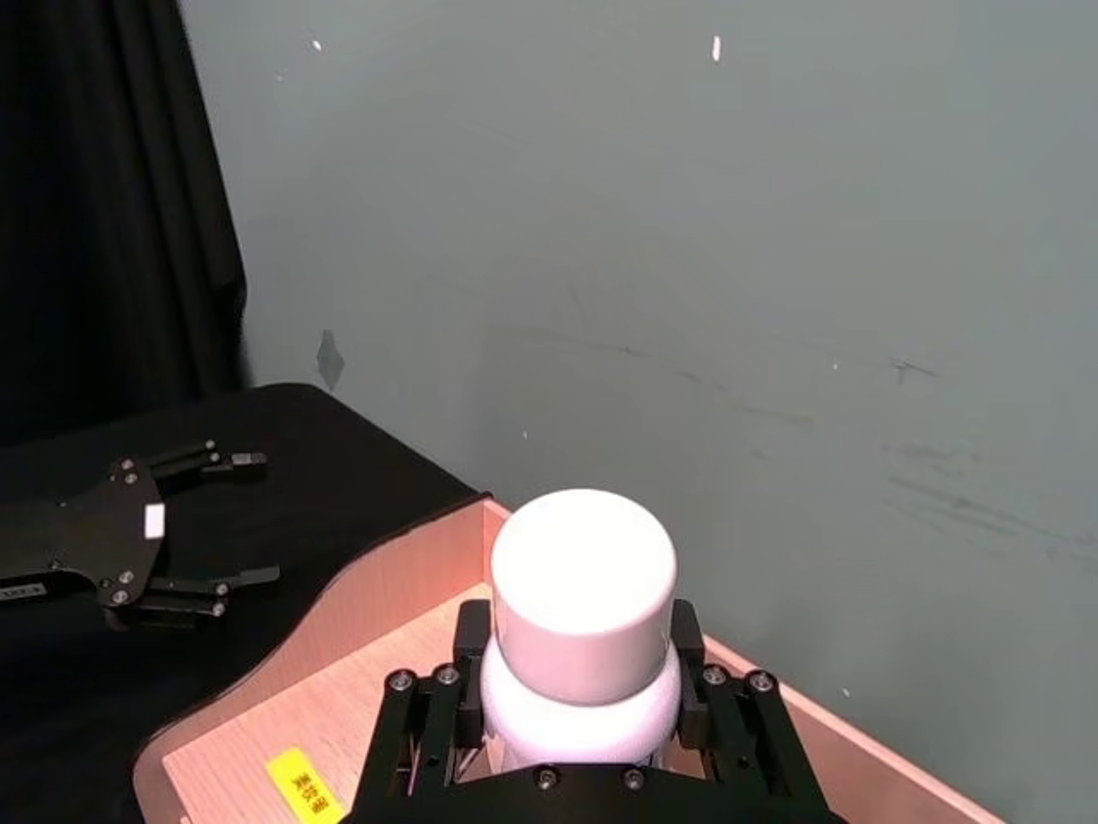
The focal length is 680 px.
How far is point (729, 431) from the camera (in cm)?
41.7
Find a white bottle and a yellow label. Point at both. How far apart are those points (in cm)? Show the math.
White bottle: at (580, 660), depth ≈ 11.2 cm
Yellow label: at (306, 793), depth ≈ 26.4 cm
Gap in the image plane ≈ 14.8 cm
Depth gap = 26.4 − 11.2 = 15.2 cm
Straight-line distance = √(gap in the image plane² + depth gap²) = √(14.8² + 15.2²) = 21.2 cm
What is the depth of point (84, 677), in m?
0.41
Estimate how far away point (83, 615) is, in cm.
46.3
